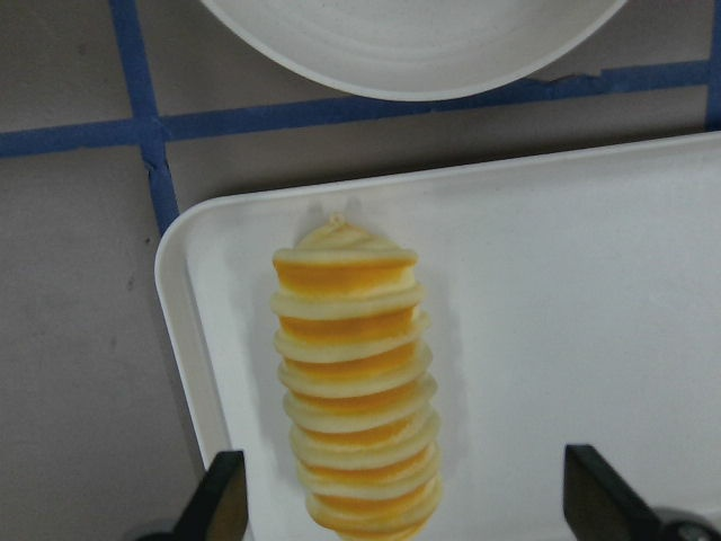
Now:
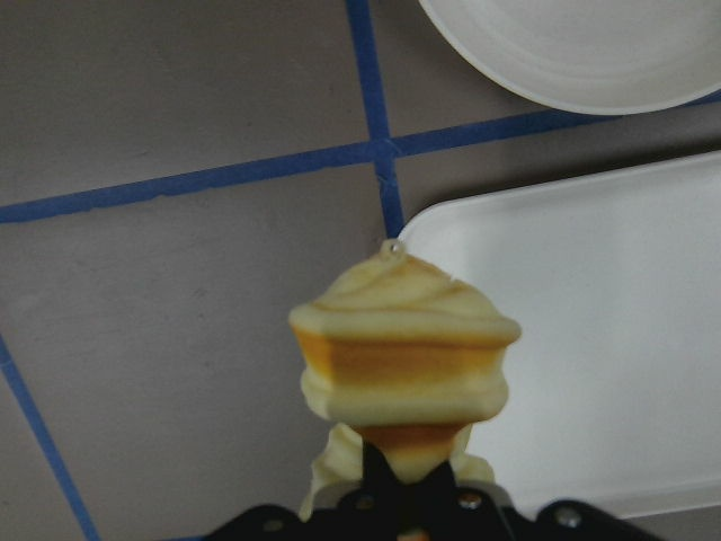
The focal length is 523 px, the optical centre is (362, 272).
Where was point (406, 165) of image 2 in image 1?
[179, 150]
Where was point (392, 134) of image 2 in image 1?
[160, 113]
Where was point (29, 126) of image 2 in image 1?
out of view
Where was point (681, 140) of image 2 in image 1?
[497, 143]
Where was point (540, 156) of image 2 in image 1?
[339, 151]
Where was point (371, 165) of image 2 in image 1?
[136, 148]
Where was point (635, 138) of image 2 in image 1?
[447, 137]
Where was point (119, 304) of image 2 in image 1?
out of view
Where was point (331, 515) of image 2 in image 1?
on the gripper
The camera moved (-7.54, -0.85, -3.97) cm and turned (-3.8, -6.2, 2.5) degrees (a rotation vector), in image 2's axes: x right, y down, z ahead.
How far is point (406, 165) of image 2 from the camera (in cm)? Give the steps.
In image 1: (179, 150)
Lens distortion: small
With the camera's turn undone = (179, 150) rotated by (3.8, 6.2, -2.5) degrees = (232, 124)
Parallax in x = 232 - 406 = -174 px
Pixels from centre = 232 - 362 = -130 px
Depth = (focal length * move right - pixels from centre * move ahead) / parallax = (523 * (-7.54) - (-130) * (-3.97)) / (-174) = (-3943.42 - 516.1) / (-174) = -4459.52 / (-174) = 25.6 cm
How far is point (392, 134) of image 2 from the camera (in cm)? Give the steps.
In image 1: (160, 113)
Lens distortion: small
With the camera's turn undone = (160, 113) rotated by (3.8, 6.2, -2.5) degrees = (212, 88)
Parallax in x = 212 - 392 = -180 px
Pixels from centre = 212 - 362 = -150 px
Depth = (focal length * move right - pixels from centre * move ahead) / parallax = (523 * (-7.54) - (-150) * (-3.97)) / (-180) = (-3943.42 - 595.5) / (-180) = -4538.92 / (-180) = 25.2 cm
